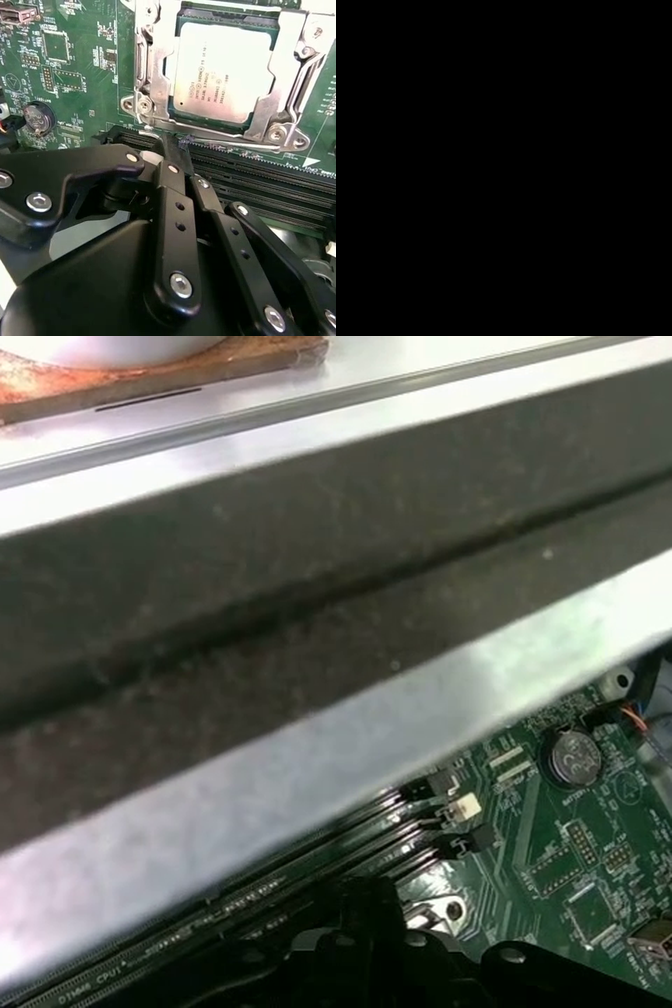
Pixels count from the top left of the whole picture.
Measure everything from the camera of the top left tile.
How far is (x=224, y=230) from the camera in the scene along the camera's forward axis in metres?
0.094

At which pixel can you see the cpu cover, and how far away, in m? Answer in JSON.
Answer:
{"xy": [286, 67], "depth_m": 0.119}

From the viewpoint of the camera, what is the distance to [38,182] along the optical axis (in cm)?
7.6

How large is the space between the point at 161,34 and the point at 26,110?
4.35 inches

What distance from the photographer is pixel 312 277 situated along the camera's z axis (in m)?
0.095

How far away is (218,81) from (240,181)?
63 millimetres

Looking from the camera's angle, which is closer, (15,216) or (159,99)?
(15,216)

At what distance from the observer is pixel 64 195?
77 millimetres

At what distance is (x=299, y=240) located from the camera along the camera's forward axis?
7.04 inches

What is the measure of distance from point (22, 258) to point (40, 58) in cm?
13.6

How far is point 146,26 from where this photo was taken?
4.97 inches

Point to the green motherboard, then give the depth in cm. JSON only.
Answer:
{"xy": [74, 64], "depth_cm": 15.5}

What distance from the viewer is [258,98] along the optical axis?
13.0cm

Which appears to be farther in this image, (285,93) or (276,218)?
(276,218)

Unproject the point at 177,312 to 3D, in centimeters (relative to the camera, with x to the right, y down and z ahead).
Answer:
(0.2, 3.1, 5.9)

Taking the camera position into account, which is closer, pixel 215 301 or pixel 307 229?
pixel 215 301

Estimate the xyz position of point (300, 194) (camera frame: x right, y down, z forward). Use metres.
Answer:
(0.073, 0.015, 0.158)

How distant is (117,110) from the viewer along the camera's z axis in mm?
165

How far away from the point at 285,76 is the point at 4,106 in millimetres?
203
